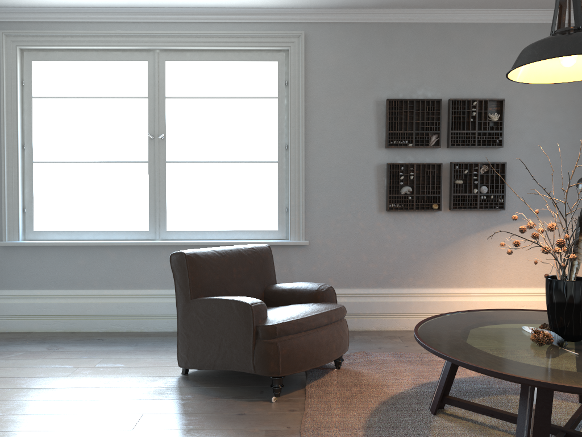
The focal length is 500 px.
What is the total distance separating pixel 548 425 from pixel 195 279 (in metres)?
2.05

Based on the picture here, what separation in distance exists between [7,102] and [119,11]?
1.23 meters

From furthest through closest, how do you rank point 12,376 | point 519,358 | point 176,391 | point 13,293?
point 13,293, point 12,376, point 176,391, point 519,358

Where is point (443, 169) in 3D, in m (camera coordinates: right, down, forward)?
(1.32, -0.39, 4.37)

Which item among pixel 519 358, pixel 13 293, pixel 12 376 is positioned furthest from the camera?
pixel 13 293

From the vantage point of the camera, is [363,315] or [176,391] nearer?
[176,391]

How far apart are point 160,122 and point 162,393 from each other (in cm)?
238

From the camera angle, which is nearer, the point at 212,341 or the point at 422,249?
the point at 212,341

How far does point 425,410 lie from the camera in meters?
2.63

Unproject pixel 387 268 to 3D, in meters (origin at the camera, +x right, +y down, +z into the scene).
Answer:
(0.84, 0.47, 4.38)

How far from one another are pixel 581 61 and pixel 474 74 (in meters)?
2.10

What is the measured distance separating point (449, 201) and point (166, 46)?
2.77m

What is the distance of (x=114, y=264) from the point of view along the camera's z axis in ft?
14.3

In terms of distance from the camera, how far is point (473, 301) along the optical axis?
435 cm

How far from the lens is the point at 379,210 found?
437cm

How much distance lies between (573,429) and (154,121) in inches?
145

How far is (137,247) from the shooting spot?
435 cm

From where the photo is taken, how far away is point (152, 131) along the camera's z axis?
4.37 m

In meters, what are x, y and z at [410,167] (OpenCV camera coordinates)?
(1.03, -0.41, 4.34)

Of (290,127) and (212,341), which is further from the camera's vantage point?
(290,127)

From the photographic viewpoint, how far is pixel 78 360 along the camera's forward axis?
3.52m

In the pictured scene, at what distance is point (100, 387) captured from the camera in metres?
2.99

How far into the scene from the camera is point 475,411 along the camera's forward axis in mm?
2465
